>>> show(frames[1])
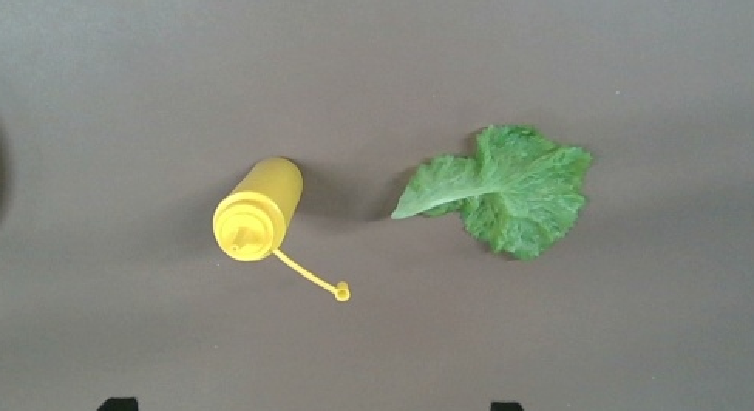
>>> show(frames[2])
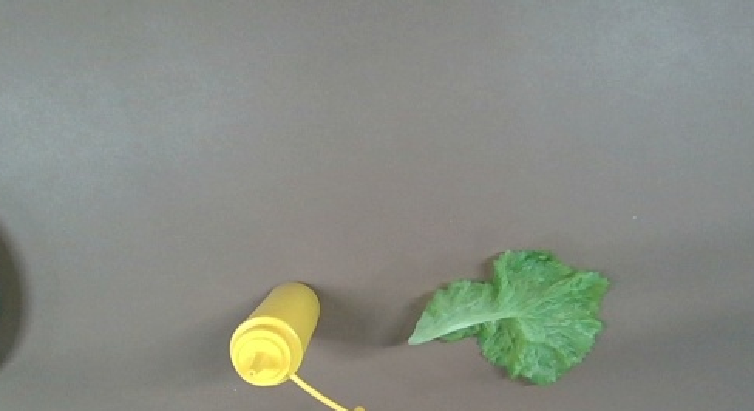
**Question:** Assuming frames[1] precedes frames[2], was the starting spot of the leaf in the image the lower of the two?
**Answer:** No

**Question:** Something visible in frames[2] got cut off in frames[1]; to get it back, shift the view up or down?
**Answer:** Up

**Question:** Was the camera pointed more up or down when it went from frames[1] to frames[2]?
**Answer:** Up

